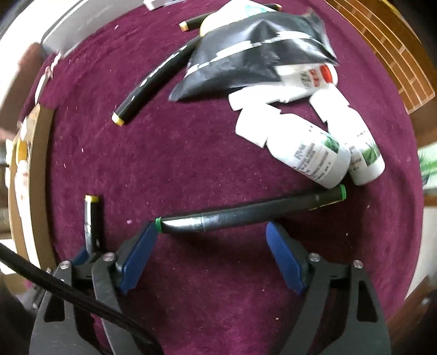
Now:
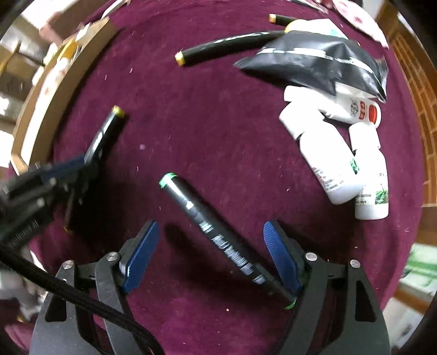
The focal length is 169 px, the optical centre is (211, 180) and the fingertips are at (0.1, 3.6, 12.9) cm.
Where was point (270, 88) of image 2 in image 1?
[214, 105]
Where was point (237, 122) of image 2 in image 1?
[199, 156]
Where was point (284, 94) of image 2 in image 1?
[230, 104]
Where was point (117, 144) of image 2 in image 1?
[106, 227]
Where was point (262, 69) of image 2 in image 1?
[197, 91]
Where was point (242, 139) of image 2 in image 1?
[212, 171]
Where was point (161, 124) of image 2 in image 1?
[134, 192]
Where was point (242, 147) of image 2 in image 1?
[216, 180]
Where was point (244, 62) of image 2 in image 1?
[177, 91]
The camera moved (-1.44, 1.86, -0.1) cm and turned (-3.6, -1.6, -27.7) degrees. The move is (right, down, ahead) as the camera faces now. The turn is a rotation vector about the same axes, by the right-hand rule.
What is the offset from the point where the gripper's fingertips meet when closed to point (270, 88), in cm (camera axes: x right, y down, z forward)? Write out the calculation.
Same point in image 1: (214, 105)
Lens distortion: too large to triangulate
Depth: about 12.0 cm
Right of the camera: about 4.9 cm
Down from the camera: about -7.6 cm
Offset = (right, down, depth) - fingertips = (4.9, -7.6, 12.0) - (0.1, 3.6, 12.9) = (4.8, -11.2, -0.9) cm
Between the fingers? no
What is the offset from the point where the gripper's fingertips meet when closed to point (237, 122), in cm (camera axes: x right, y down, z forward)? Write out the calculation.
Same point in image 1: (199, 156)
Lens distortion: too large to triangulate
Depth: about 12.1 cm
Right of the camera: about 1.9 cm
Down from the camera: about -4.3 cm
Offset = (right, down, depth) - fingertips = (1.9, -4.3, 12.1) - (0.1, 3.6, 12.9) = (1.8, -7.9, -0.8) cm
Between the fingers? no
